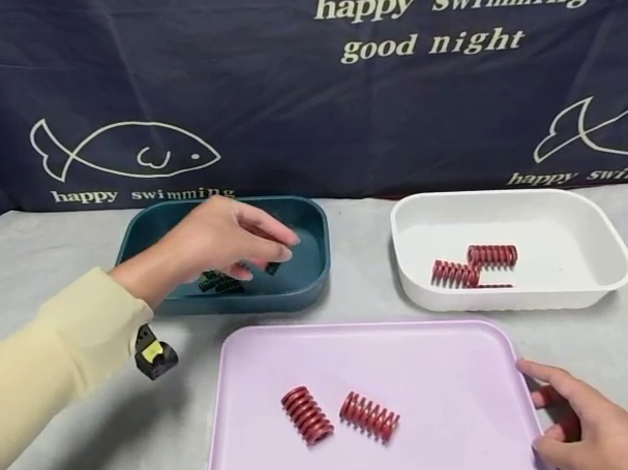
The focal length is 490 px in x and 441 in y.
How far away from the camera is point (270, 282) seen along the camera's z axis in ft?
1.969

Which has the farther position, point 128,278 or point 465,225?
point 465,225

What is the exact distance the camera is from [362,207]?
670 millimetres

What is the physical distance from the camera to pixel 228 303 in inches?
20.60

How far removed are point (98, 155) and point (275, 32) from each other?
29.8cm

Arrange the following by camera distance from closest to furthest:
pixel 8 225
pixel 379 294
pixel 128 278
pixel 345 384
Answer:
pixel 128 278, pixel 345 384, pixel 379 294, pixel 8 225

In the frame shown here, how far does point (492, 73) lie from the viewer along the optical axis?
0.528 m

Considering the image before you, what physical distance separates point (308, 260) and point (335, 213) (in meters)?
0.097

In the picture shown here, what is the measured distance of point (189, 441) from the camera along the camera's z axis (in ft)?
1.529

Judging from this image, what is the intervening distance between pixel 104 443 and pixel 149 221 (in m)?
0.269

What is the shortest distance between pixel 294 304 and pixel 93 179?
342 mm

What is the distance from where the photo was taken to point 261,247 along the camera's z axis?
43.8cm

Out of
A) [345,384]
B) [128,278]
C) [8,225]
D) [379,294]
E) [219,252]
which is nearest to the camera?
[128,278]

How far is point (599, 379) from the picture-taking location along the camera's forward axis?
50.4 cm

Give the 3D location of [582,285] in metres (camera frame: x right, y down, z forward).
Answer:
(0.302, 0.063, 0.566)

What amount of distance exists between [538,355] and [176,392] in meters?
0.380

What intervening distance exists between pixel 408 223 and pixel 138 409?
0.387 m

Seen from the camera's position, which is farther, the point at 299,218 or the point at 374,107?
the point at 299,218

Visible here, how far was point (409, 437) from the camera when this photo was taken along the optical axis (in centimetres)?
46.7

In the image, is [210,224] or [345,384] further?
[345,384]

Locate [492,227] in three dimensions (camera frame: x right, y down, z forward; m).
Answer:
(0.214, -0.010, 0.599)

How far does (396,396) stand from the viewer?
490 mm

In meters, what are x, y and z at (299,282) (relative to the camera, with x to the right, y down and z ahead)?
(-0.018, 0.065, 0.602)
